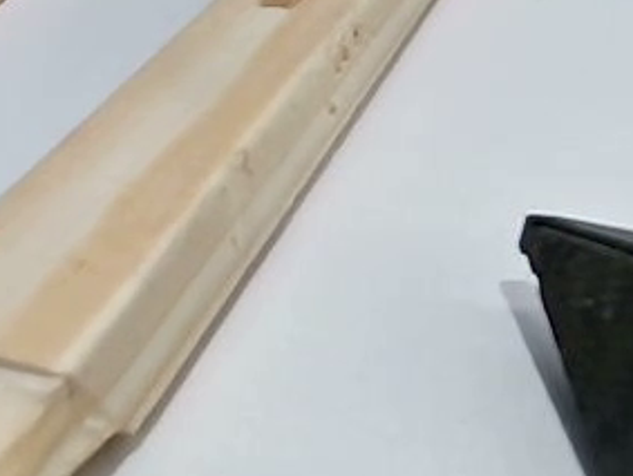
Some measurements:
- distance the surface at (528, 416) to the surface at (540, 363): 0.009 meters.
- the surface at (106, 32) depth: 0.184 meters.
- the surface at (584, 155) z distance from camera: 0.127 meters.
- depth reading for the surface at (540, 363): 0.100 meters.
